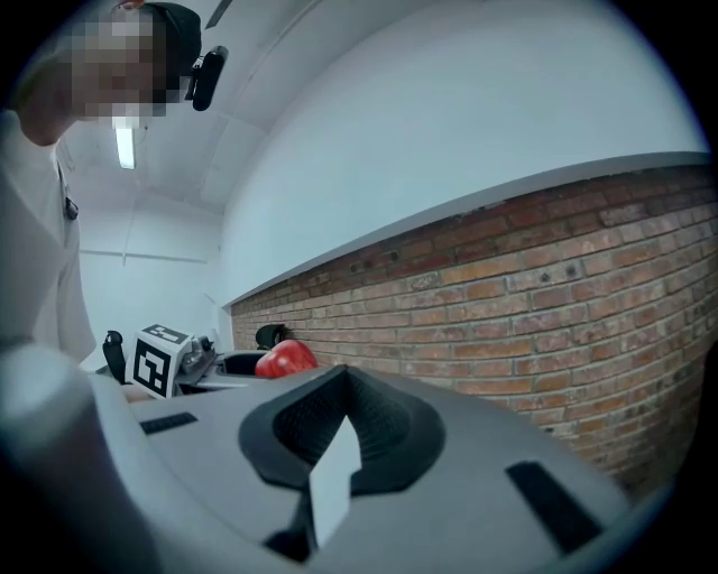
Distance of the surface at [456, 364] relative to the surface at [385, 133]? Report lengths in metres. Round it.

It's about 0.79 metres.

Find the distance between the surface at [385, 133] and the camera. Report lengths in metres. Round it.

Looks like 0.46 metres.

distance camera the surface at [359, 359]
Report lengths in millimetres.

Roughly 666 millimetres from the viewpoint.

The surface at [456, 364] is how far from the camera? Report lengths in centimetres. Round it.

It's roughly 45 centimetres from the lens.

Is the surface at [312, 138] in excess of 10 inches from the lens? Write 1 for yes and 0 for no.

1

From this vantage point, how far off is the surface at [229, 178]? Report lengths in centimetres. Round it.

Approximately 165 centimetres.

